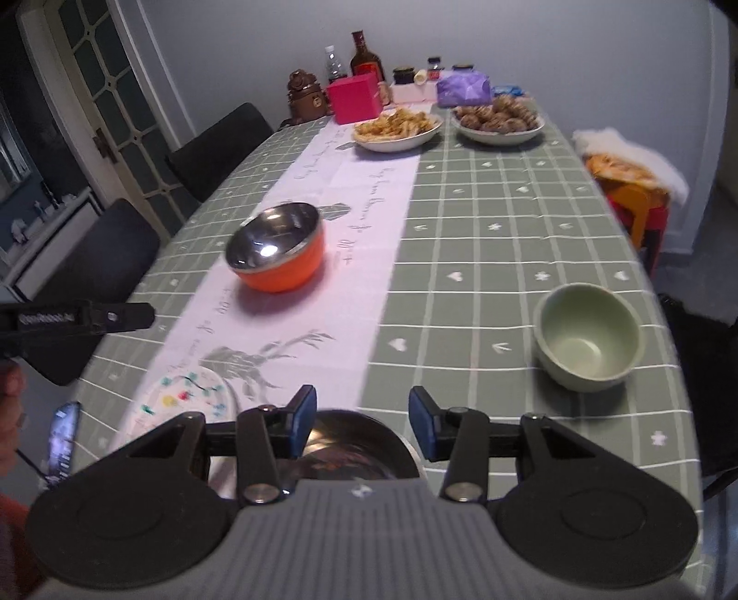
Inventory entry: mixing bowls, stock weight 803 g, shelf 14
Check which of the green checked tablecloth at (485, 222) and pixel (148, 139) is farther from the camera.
pixel (148, 139)

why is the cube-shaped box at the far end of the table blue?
It's bright pink, not blue.

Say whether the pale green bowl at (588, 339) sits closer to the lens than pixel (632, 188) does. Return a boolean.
true

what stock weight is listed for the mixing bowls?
The listed stock weight is 803 g.

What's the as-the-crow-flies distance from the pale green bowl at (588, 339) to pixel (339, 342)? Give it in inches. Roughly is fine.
roughly 10 inches

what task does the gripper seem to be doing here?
Probably picking up or moving tableware.

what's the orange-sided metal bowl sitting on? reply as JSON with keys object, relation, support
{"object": "orange-sided metal bowl", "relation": "on", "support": "white printed table runner"}

